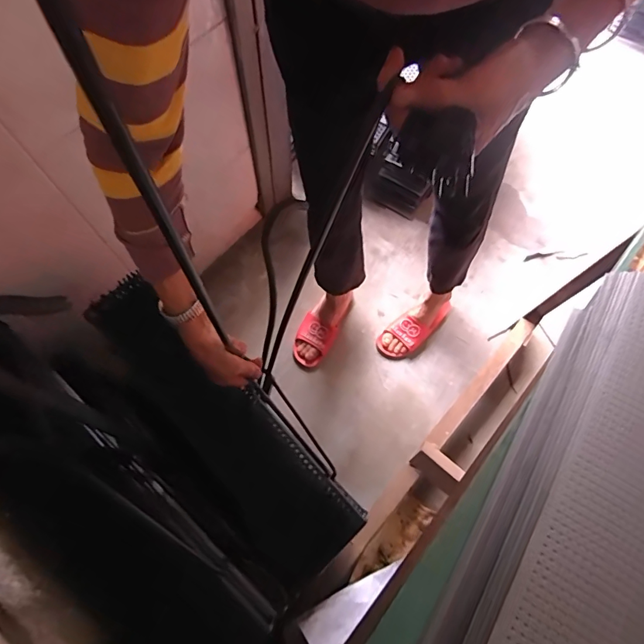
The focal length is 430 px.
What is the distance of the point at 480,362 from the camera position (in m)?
1.149

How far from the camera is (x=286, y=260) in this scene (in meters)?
1.268

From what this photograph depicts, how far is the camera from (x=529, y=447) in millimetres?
489

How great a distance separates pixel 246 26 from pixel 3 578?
35.49 inches

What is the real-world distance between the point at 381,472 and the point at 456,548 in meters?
0.585

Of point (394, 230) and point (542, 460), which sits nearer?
point (542, 460)

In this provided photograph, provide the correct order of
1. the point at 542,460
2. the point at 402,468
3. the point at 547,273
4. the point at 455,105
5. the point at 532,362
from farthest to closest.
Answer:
1. the point at 547,273
2. the point at 532,362
3. the point at 402,468
4. the point at 542,460
5. the point at 455,105

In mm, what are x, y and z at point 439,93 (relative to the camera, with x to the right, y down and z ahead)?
(85, -165, 311)

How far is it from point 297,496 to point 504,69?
658 mm

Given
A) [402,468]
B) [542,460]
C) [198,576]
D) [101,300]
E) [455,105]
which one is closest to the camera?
[455,105]

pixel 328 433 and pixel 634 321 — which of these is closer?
pixel 634 321

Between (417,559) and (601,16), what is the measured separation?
0.522 m

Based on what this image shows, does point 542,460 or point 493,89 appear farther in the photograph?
point 542,460

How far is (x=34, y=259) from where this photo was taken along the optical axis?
0.695 meters

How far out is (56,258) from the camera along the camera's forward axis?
2.358 feet

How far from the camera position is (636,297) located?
1.671 feet

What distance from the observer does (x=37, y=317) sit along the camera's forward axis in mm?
715

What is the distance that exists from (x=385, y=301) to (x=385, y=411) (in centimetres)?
32.4

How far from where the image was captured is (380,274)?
49.88 inches

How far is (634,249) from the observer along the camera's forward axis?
60.2 cm

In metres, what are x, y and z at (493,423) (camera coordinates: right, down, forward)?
(0.423, 0.251, 1.078)

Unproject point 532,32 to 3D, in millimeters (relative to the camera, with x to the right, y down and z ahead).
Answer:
(159, -220, 329)

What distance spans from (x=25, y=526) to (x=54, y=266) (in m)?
0.413
